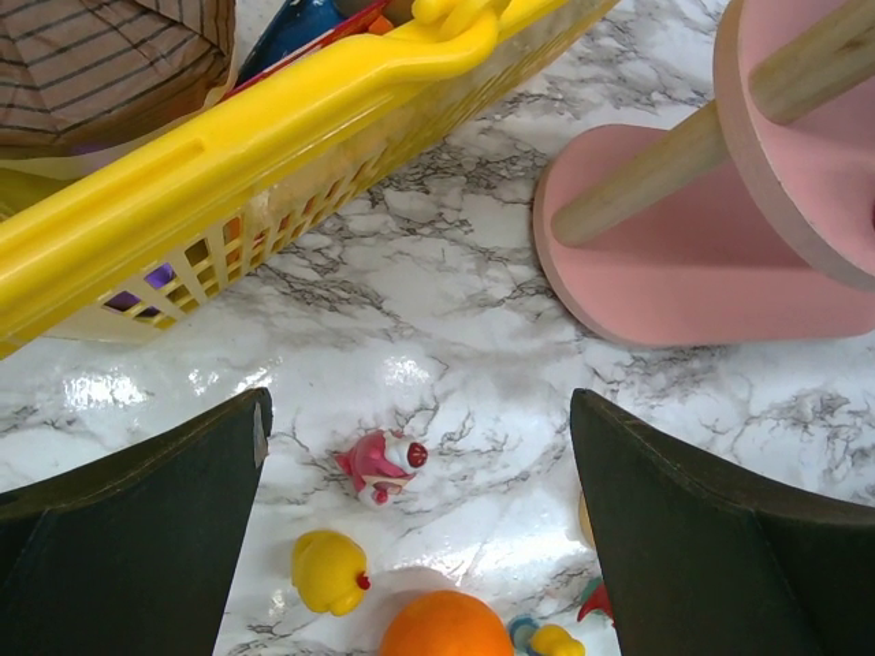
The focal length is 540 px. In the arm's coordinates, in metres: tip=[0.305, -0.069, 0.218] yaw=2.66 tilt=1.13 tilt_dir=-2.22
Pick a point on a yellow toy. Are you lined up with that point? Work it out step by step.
Yellow toy: pixel (330, 566)
Going straight down, the gripper lands at: (320, 433)
Error right in the image ≈ 0.002 m
Error up in the image ≈ -0.070 m
Image right, in the arm's axes = (cos(yaw), sin(yaw)) = (cos(2.66), sin(2.66)) = (-0.886, 0.463)
Image up, in the arm's axes = (-sin(yaw), cos(yaw)) = (-0.463, -0.886)
Move = error right × image right + error up × image up = 0.002 × (-0.886, 0.463) + (-0.070) × (-0.463, -0.886) = (0.031, 0.063) m
Goal = tip + move = (0.305, -0.069) + (0.031, 0.063) = (0.336, -0.006) m
Distance to move = √(0.031² + 0.063²) = 0.070 m
Lined up (within 0.02 m)? 0.070 ≥ 0.02, so no
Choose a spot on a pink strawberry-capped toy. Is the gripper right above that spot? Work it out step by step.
Pink strawberry-capped toy: pixel (384, 461)
Going straight down, the gripper lands at: (320, 433)
Error right in the image ≈ 0.028 m
Error up in the image ≈ -0.017 m
Image right, in the arm's axes = (cos(yaw), sin(yaw)) = (cos(2.66), sin(2.66)) = (-0.886, 0.463)
Image up, in the arm's axes = (-sin(yaw), cos(yaw)) = (-0.463, -0.886)
Move = error right × image right + error up × image up = 0.028 × (-0.886, 0.463) + (-0.017) × (-0.463, -0.886) = (-0.017, 0.028) m
Goal = tip + move = (0.305, -0.069) + (-0.017, 0.028) = (0.288, -0.041) m
Distance to move = √((-0.017)² + 0.028²) = 0.033 m
Lined up (within 0.02 m)? 0.033 ≥ 0.02, so no
